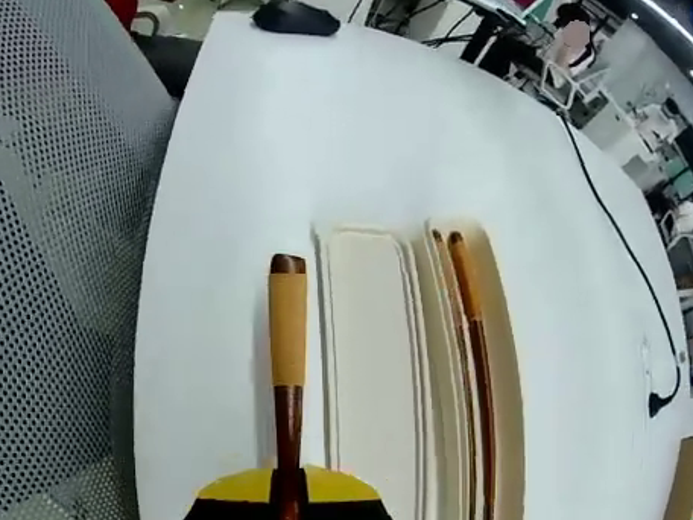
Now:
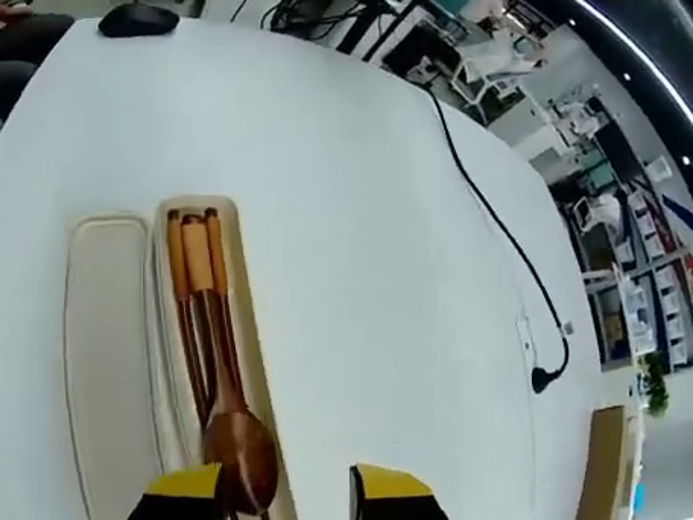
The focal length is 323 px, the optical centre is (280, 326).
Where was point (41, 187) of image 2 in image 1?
[266, 179]
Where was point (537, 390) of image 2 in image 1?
[651, 414]
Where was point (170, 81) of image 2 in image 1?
[364, 85]
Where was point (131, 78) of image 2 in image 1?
[321, 76]
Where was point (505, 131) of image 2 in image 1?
[597, 139]
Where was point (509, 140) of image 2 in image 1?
[604, 149]
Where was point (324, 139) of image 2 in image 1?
[508, 163]
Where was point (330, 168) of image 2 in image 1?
[520, 194]
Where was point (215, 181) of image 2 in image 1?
[445, 199]
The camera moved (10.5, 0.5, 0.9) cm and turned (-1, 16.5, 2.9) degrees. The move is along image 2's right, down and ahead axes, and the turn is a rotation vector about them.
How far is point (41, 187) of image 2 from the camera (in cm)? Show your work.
In image 1: (266, 179)
Lens distortion: too large to triangulate
Depth ≈ 16.9 cm
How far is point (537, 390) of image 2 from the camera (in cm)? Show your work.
In image 1: (651, 414)
Lens distortion: too large to triangulate
Depth ≈ 33.0 cm
